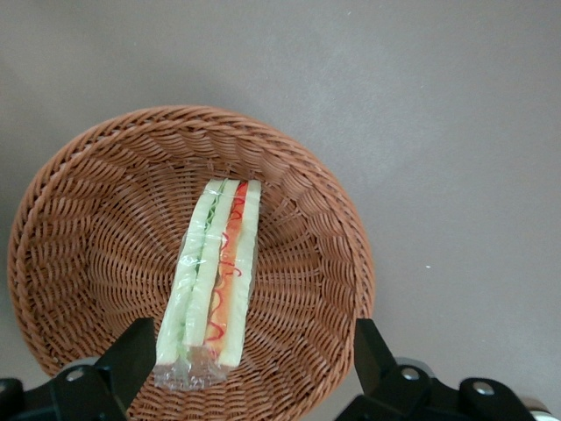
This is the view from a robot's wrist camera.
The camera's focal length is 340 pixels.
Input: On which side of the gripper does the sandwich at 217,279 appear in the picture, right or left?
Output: left
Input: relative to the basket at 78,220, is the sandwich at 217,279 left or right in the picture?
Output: right
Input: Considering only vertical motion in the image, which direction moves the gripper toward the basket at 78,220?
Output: up
